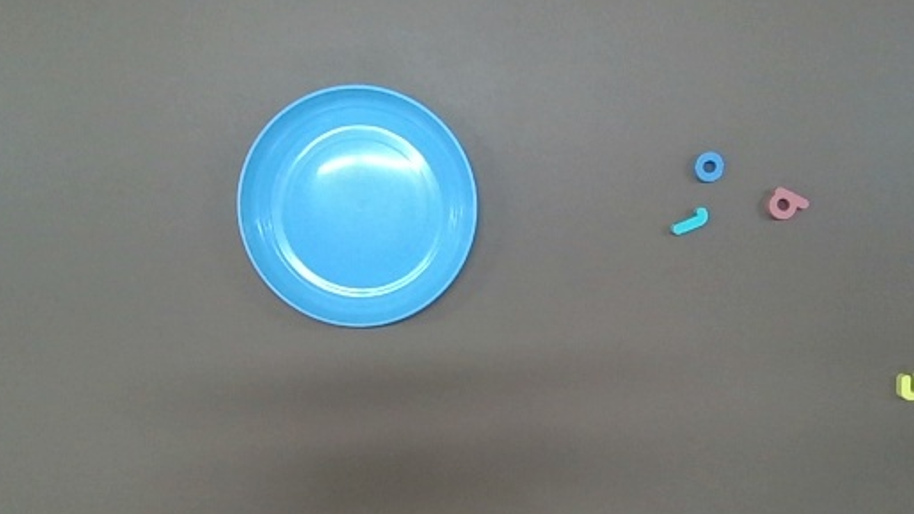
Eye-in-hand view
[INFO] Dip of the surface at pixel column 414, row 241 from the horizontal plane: 2 degrees
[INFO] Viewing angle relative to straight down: 5 degrees
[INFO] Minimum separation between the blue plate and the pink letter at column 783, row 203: 25.5 cm
